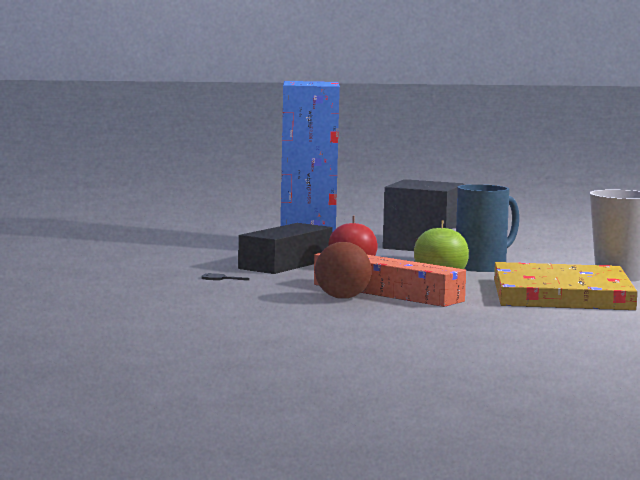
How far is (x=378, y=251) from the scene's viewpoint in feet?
7.54

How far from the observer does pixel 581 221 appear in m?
2.62

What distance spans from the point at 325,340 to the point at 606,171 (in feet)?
5.39

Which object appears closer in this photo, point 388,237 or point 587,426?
point 587,426

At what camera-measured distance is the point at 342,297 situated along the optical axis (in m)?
1.96

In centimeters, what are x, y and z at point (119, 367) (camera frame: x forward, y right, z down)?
(161.1, -19.3, 12.3)

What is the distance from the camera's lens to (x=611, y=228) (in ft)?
6.91

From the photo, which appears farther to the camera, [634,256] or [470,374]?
[634,256]

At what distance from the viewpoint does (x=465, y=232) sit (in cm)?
216.3

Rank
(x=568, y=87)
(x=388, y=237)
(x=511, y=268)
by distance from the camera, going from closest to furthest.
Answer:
(x=511, y=268), (x=388, y=237), (x=568, y=87)

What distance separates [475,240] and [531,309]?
24.3cm

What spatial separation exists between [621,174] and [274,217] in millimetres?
926

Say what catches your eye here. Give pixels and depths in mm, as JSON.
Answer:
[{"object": "box", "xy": [417, 210], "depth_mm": 2296}]

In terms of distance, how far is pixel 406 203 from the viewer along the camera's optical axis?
2300mm

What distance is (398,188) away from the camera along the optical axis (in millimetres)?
2300

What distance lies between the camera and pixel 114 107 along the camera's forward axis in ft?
14.52

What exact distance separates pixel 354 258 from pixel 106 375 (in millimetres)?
445

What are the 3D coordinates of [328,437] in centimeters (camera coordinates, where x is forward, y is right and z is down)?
(139.0, 0.7, 16.4)
